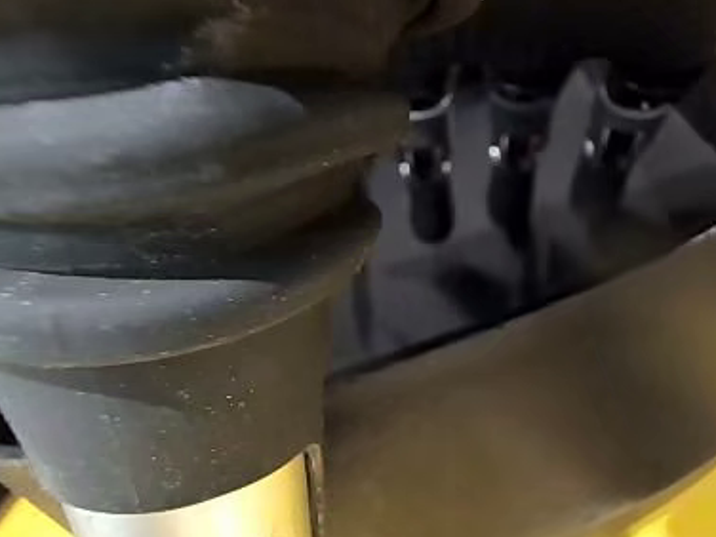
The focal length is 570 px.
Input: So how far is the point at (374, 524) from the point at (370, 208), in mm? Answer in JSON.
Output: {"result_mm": 54}
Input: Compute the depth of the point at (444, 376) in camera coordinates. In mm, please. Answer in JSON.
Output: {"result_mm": 81}
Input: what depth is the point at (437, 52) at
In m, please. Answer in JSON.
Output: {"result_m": 0.09}
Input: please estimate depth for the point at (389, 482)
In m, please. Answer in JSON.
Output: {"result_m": 0.09}
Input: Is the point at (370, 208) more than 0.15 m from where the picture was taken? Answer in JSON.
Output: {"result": false}
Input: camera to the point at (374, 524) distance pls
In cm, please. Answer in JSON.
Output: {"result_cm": 9}
